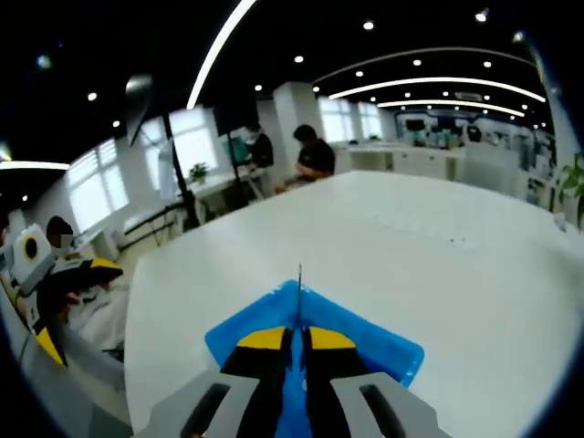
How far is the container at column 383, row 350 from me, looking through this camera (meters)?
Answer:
around 0.13m
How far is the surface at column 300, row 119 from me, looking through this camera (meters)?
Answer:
around 3.09m
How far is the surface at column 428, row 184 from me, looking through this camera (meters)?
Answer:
around 0.64m
